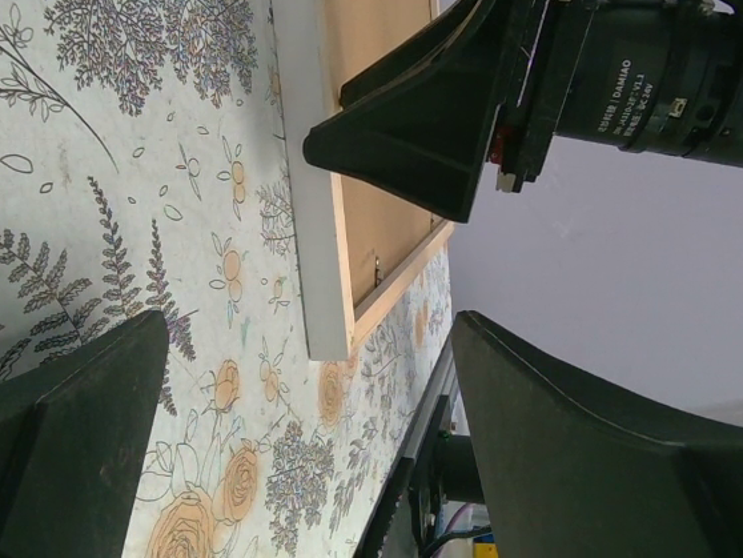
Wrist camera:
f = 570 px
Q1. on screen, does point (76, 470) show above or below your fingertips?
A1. below

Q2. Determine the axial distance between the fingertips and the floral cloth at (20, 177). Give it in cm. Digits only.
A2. 1.1

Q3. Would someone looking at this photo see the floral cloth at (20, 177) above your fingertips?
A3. yes

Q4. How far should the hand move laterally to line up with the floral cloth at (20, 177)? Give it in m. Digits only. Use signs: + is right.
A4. -0.065

